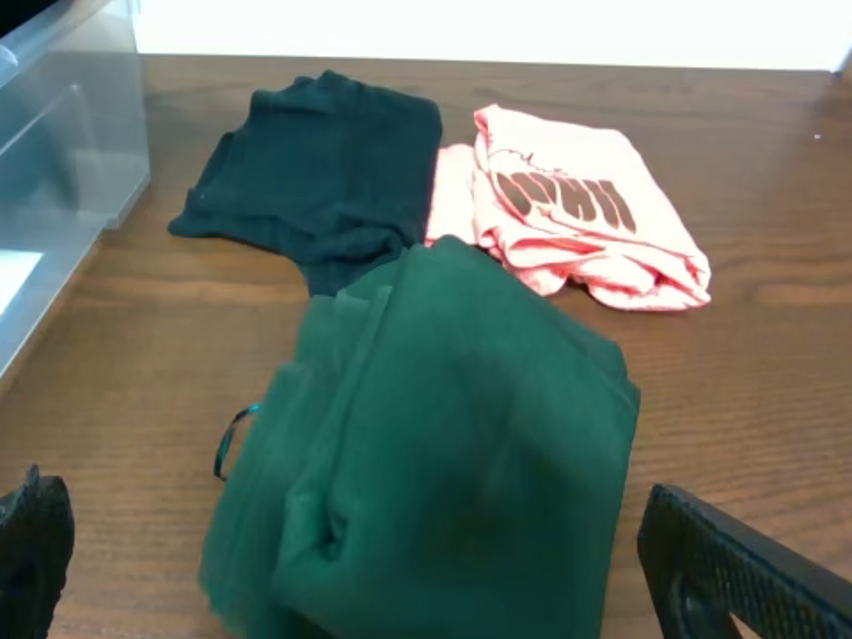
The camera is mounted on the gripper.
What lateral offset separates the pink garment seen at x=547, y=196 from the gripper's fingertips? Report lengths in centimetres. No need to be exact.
11 cm to the right.
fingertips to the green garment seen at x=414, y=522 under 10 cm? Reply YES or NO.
YES.
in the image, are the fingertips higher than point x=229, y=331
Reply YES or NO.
NO.
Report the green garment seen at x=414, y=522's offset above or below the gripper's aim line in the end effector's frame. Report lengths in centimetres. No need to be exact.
5 cm down.
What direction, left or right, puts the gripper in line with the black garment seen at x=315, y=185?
Left.
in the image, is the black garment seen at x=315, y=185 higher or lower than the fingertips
Higher.
